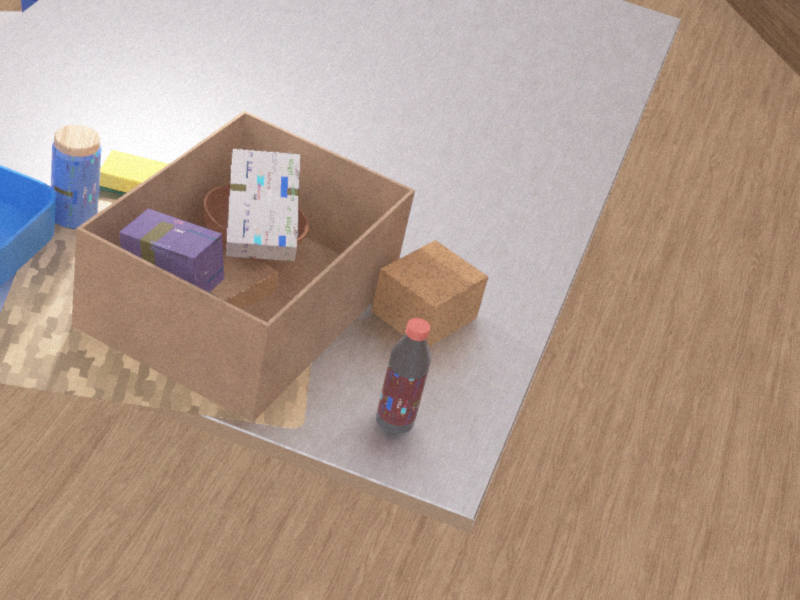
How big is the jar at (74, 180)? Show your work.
Physical size ≈ 15.6 cm
Opposite edges: (73, 228), (77, 124)
Apparent size = sqrt((77 - 73)^2 + (228 - 124)^2) = 104 px
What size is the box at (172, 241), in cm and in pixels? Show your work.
Physical size ≈ 13.5 cm
Opposite edges: (132, 222), (223, 267)
Apparent size = sqrt((223 - 132)^2 + (267 - 222)^2) = 102 px
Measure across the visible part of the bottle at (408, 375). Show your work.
Physical size ≈ 5.1 cm
Opposite edges: (387, 370), (425, 380)
Apparent size = sqrt((425 - 387)^2 + (380 - 370)^2) = 39 px
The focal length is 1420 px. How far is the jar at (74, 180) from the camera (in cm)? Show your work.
Distance = focal length * physical size / apparent size = 1420 * 15.6 / 104 = 213.0 cm
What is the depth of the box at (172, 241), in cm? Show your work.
Distance = focal length * physical size / apparent size = 1420 * 13.5 / 102 = 187.9 cm
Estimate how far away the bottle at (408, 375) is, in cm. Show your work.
Distance = focal length * physical size / apparent size = 1420 * 5.1 / 39 = 185.7 cm
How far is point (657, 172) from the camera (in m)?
4.001
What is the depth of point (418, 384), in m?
1.874
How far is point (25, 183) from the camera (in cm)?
211.3
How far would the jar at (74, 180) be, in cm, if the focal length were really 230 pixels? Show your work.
Distance = focal length * physical size / apparent size = 230 * 15.6 / 104 = 34.5 cm
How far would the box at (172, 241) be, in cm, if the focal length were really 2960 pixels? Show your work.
Distance = focal length * physical size / apparent size = 2960 * 13.5 / 102 = 391.8 cm
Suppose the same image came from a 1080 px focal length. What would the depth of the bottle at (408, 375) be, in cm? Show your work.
Distance = focal length * physical size / apparent size = 1080 * 5.1 / 39 = 141.2 cm
